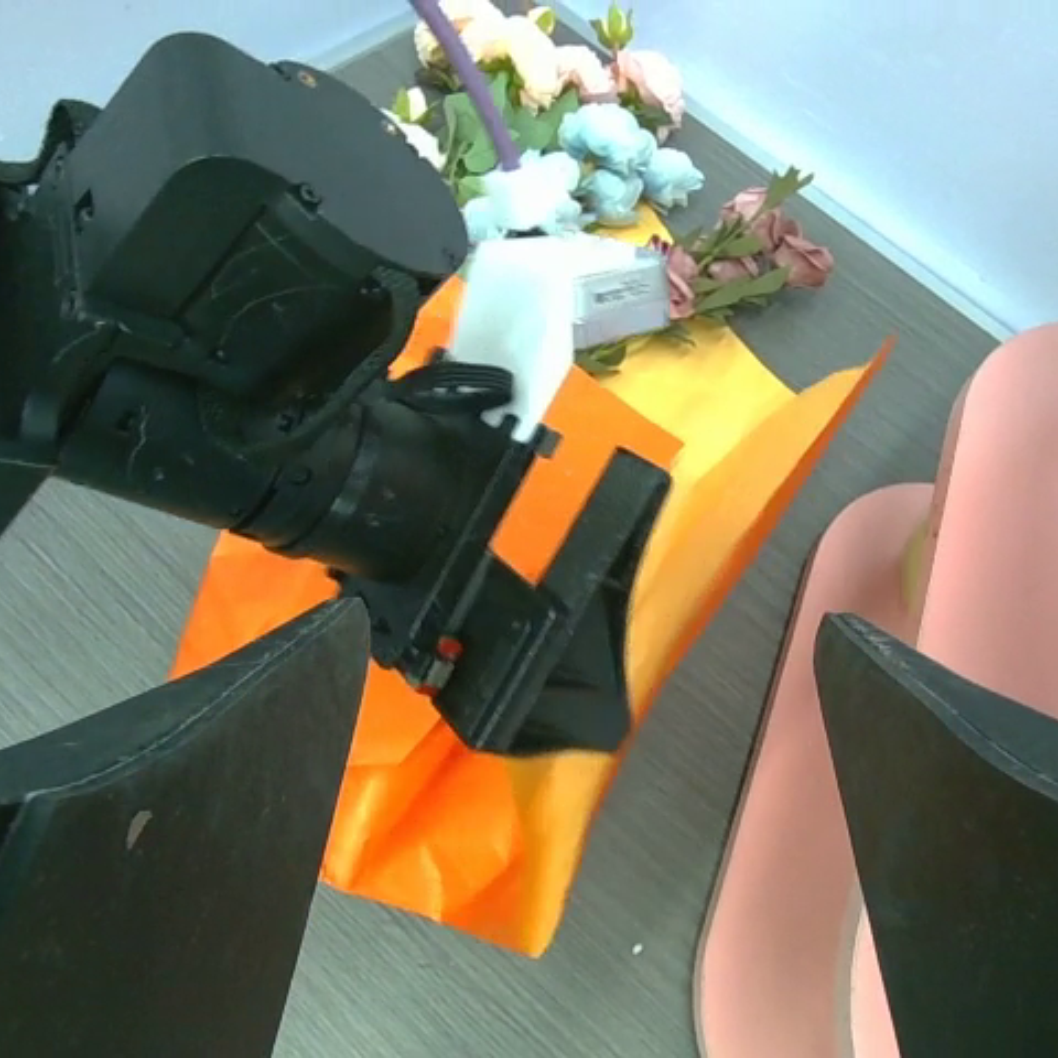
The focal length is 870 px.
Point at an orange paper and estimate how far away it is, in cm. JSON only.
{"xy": [455, 836], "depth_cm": 41.1}
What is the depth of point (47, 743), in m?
0.086
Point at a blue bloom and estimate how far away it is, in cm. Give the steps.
Location: (671, 177)
Edge pixels: (649, 200), (690, 159)
Span in the image = √((690 - 649)² + (200 - 159)²) = 58 px
Physical span ≈ 4.1 cm
Distance = focal length × physical span / span in the image = 870 × 4.1 / 58 = 61.5 cm
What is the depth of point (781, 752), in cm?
45.8
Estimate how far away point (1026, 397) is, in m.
0.377
